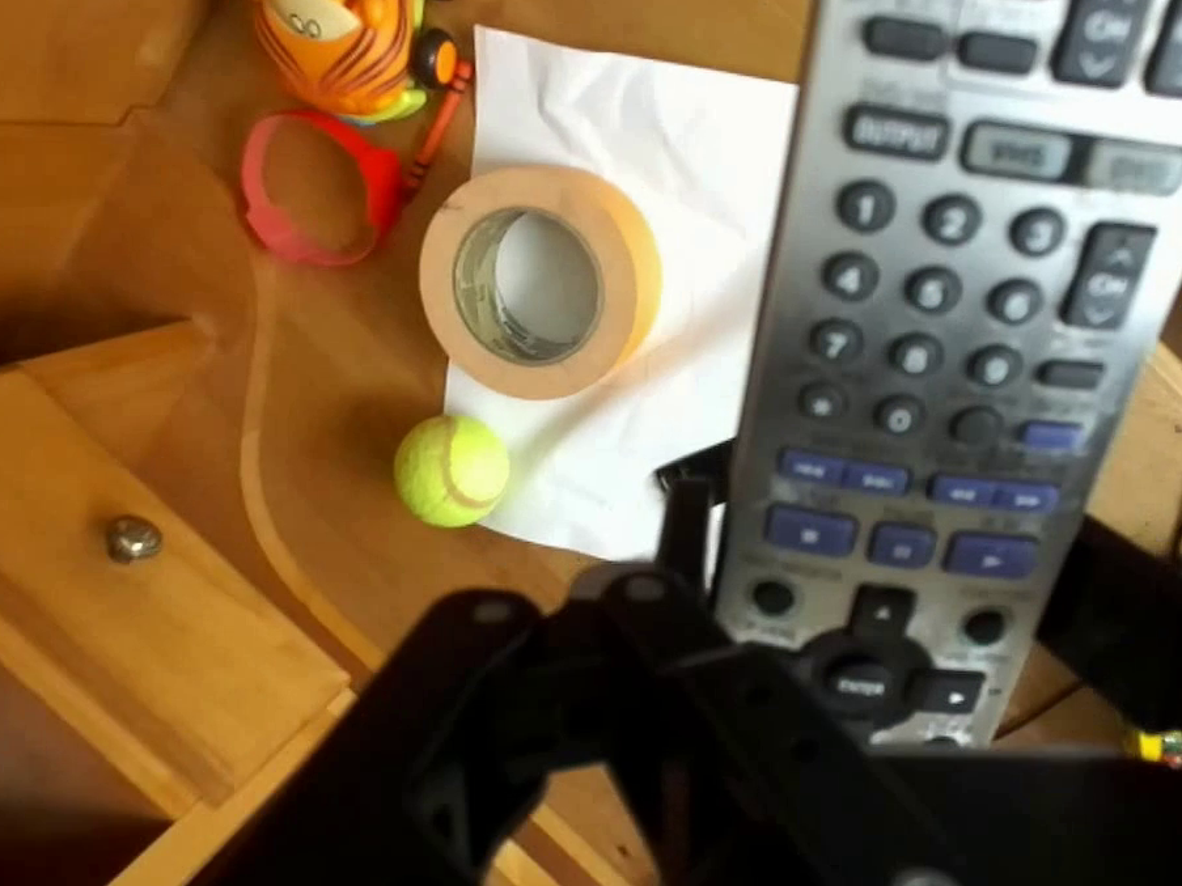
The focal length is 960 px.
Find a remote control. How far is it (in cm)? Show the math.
Location: (922, 335)
Opposite edges: (776, 218), (1142, 370)
Apparent size = sqrt((1142 - 776)**2 + (370 - 218)**2) = 396 px
Physical size ~ 5.0 cm
Distance from the camera = focal length * physical size / apparent size = 960 * 5.0 / 396 = 12.1 cm
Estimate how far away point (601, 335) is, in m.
0.478
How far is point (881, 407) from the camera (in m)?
0.127
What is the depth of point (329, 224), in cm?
54.1
